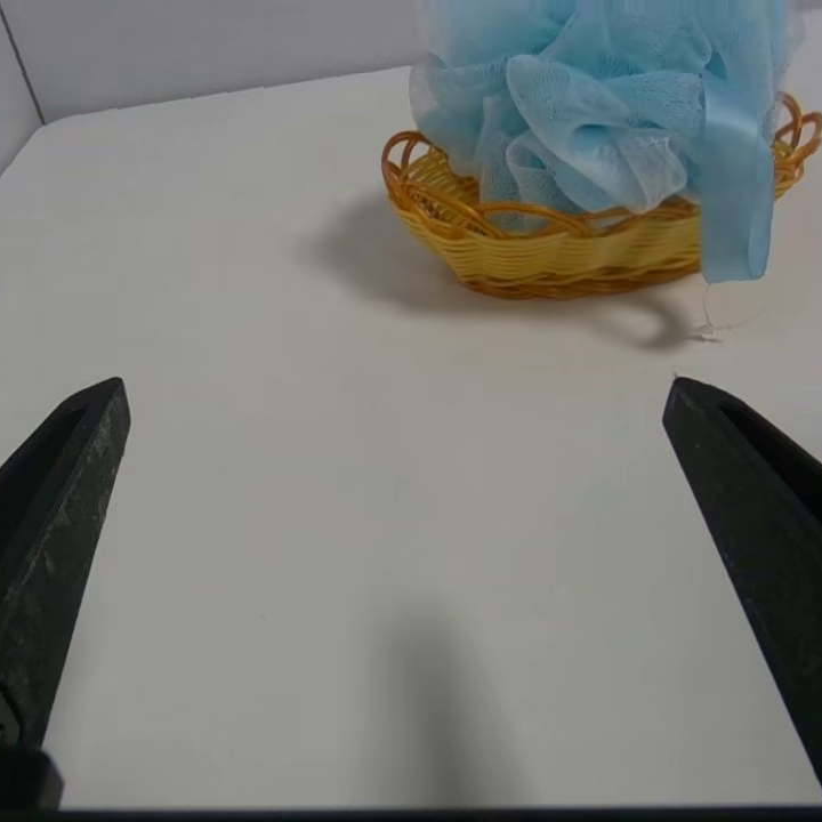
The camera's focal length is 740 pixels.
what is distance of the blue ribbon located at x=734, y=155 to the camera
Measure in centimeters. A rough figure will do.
The blue ribbon located at x=734, y=155 sits about 24 centimeters away.
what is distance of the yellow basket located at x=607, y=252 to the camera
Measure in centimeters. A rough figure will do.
The yellow basket located at x=607, y=252 sits about 29 centimeters away.
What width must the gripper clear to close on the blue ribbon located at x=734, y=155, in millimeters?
Approximately 23 millimeters.
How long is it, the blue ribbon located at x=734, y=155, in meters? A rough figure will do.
It's about 0.06 meters long.
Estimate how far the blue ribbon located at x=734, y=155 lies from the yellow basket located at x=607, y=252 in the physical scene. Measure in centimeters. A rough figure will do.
About 6 centimeters.
